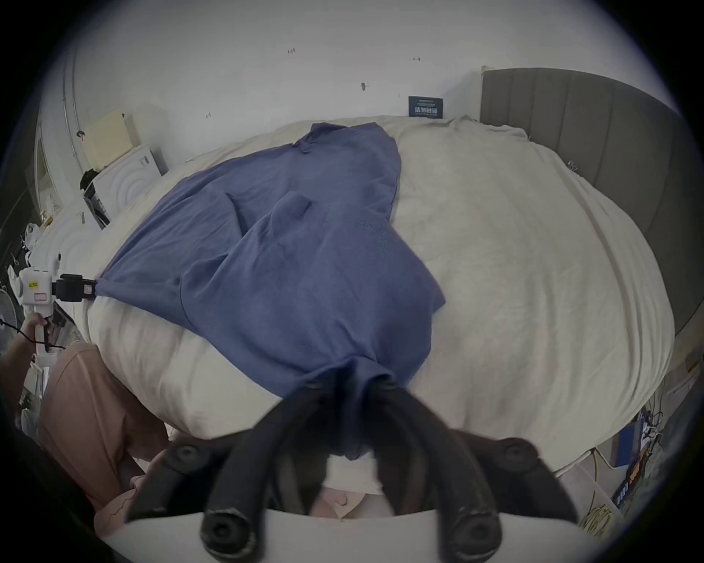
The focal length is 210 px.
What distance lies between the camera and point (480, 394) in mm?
98

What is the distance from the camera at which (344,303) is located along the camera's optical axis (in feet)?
0.42

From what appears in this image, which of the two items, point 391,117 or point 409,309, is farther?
point 391,117

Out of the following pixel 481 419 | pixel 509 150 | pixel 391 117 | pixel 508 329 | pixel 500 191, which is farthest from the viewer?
pixel 391 117

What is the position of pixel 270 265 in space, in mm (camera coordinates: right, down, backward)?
(-65, -13, -158)

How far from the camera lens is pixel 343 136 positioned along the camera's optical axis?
36.7 cm

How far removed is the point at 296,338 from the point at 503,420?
0.14 m

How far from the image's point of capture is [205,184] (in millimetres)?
364

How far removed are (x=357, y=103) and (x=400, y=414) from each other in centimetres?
119.7

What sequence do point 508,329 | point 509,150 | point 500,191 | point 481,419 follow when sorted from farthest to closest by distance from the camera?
point 509,150, point 500,191, point 508,329, point 481,419

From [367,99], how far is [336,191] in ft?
3.17

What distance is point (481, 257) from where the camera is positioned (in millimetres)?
156

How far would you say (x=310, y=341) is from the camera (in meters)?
0.12

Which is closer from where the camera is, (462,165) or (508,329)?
(508,329)

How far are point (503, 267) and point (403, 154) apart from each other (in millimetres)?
255

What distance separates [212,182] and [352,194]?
1.138ft

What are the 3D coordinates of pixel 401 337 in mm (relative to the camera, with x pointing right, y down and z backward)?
(29, 33, -119)

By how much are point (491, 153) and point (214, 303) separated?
1.630 ft

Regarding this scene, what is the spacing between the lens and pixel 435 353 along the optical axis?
0.388ft

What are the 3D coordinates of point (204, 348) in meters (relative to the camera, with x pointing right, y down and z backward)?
(-0.120, 0.055, -0.137)

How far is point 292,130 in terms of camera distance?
67.5cm

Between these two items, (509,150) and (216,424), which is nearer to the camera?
(216,424)

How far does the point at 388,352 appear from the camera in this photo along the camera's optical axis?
0.12 meters
